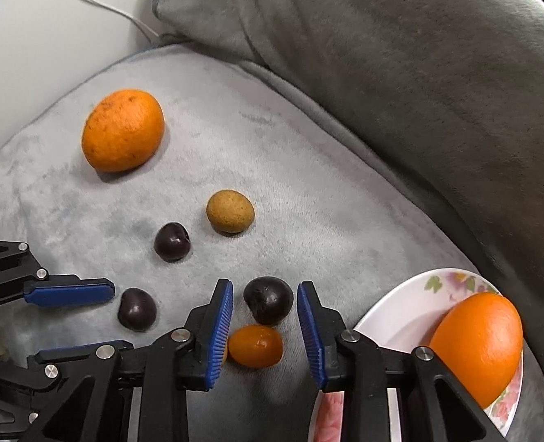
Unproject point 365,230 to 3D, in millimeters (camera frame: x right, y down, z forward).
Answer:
(67, 6, 172)

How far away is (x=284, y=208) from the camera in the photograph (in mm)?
175

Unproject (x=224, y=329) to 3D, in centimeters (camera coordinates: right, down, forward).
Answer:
(-1.9, 4.4, 9.5)

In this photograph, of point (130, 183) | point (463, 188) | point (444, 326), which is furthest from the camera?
point (130, 183)

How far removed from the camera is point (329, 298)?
14.8 cm

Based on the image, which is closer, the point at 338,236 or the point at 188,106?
the point at 338,236

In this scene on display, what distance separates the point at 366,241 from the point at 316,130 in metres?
0.11

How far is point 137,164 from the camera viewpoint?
17.4 cm

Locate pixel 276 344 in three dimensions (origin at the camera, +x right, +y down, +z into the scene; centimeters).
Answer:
(0.3, 6.4, 11.9)

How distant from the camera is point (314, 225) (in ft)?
0.56

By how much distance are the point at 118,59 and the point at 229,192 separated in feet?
1.08

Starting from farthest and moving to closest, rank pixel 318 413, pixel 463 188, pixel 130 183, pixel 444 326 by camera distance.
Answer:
1. pixel 130 183
2. pixel 463 188
3. pixel 444 326
4. pixel 318 413

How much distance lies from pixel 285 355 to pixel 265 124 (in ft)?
0.60

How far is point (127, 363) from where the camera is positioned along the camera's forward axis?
6.2cm

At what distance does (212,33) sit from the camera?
0.24 metres

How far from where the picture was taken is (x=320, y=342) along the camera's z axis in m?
0.08

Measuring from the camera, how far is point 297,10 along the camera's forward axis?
15.4 cm

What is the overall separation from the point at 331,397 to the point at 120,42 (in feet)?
1.50

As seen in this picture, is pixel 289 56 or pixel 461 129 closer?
pixel 461 129

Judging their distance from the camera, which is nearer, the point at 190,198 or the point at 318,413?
the point at 318,413

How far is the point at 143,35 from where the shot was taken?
0.877 ft

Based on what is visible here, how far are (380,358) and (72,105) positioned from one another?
38.2cm

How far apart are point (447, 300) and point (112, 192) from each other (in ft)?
0.84
